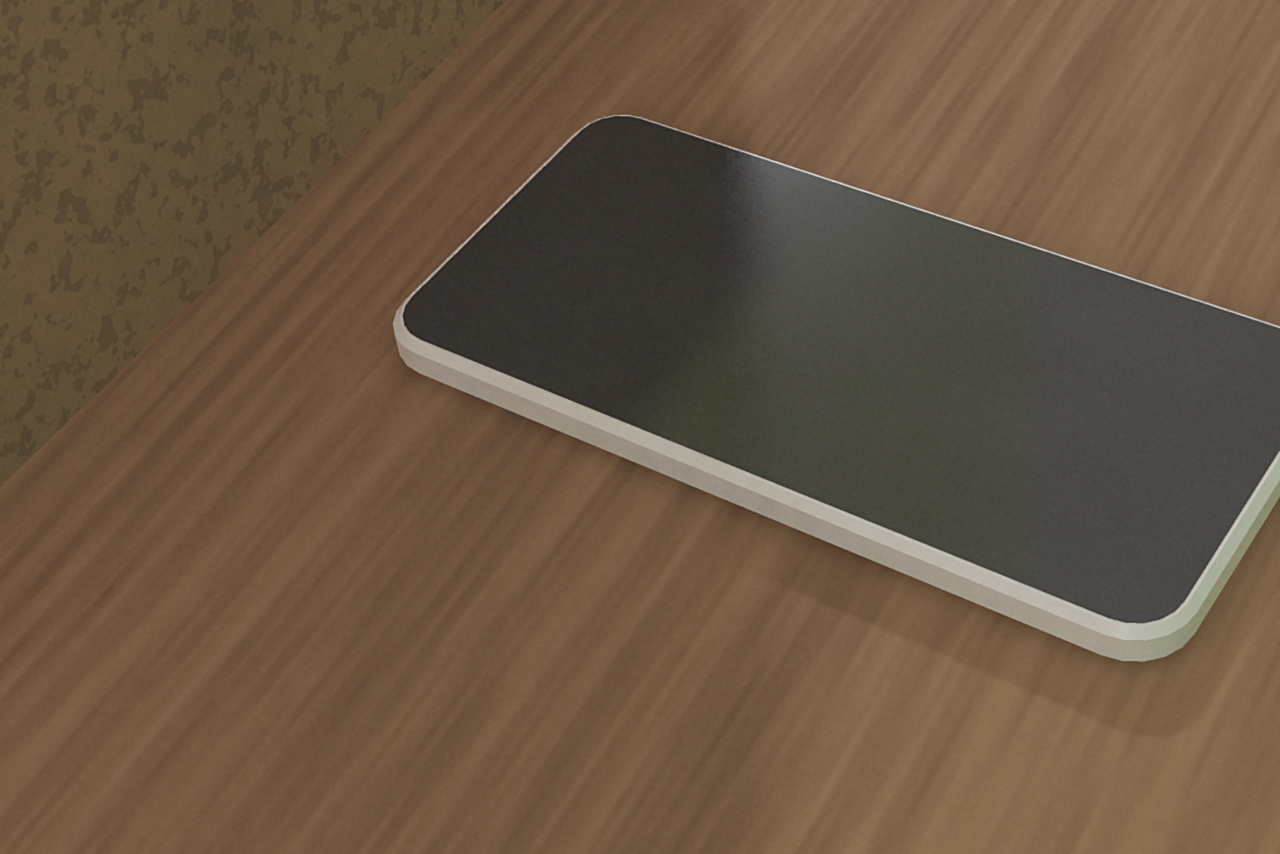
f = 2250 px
What's the z-distance of the phone at pixel column 873, row 378 from the camera in millimeters?
Approx. 378 mm.
Tell me which of the surface at column 1182, row 620 and the surface at column 963, row 177 is more distant from the lens.
The surface at column 963, row 177.
I want to know how far the surface at column 1173, row 72 is from the camera. (in millimeters)
Approx. 440 mm.
Compute the depth of the surface at column 583, row 342 in camera coordinates. (in millimeters)
Approx. 392 mm.
What is the distance between the camera and the surface at column 547, row 250 in millimeters?
Approx. 410 mm.
Please give distance of the phone at pixel column 873, row 378 from the surface at column 1173, row 72. (in millimeters)
Approx. 109 mm.
At what distance from the camera does the surface at column 605, row 226 appear in millimeters?
Approx. 413 mm.
What's the as-the-crow-flies distance from the surface at column 963, row 177 to the surface at column 583, row 342 in millimeters?
Approx. 84 mm.
